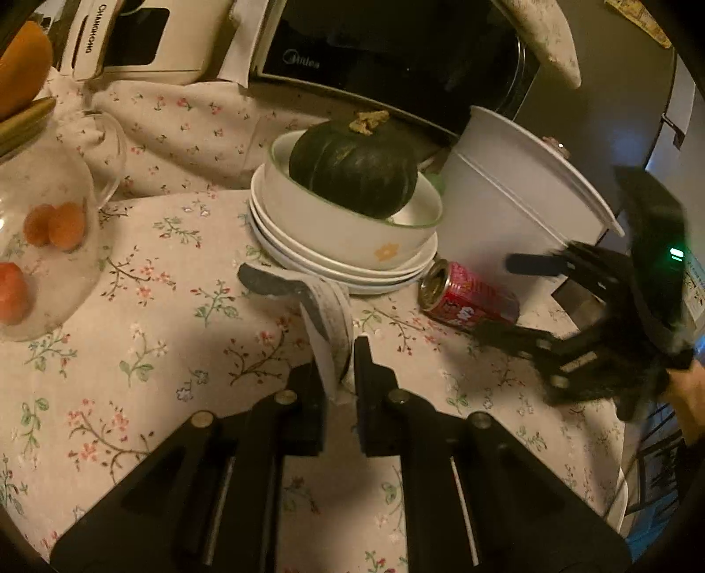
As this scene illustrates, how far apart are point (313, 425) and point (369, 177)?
0.496 feet

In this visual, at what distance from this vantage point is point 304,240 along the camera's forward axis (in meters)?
0.17

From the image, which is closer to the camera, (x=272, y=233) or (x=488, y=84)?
(x=272, y=233)

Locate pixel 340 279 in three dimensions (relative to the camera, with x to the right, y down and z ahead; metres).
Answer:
(0.000, 0.001, 0.182)

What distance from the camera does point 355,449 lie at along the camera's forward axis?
0.428 ft

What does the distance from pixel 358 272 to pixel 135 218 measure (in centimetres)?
20.0

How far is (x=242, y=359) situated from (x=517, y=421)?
0.749 feet

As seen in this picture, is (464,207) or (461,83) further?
(461,83)

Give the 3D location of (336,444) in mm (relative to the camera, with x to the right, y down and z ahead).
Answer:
(-2, 92, 130)

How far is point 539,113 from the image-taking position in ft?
1.43

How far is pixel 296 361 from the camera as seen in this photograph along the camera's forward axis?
15.9 centimetres

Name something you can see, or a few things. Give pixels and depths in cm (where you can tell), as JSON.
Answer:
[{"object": "bowl", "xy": [352, 238], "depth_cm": 16.4}, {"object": "crumpled white paper slip", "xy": [328, 321]}, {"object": "dark green squash", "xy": [352, 169], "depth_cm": 16.8}, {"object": "red drink can", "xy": [466, 302], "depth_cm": 19.9}, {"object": "white appliance", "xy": [131, 39]}, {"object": "microwave", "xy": [388, 57], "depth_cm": 22.6}]

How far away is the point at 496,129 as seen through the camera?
20.3 centimetres

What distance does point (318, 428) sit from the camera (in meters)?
0.07

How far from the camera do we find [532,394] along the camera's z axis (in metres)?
0.20

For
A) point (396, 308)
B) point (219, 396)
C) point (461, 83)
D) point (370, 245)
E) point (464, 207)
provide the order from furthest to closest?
point (461, 83) → point (464, 207) → point (396, 308) → point (370, 245) → point (219, 396)

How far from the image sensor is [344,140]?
0.559ft

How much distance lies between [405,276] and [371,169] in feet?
0.27
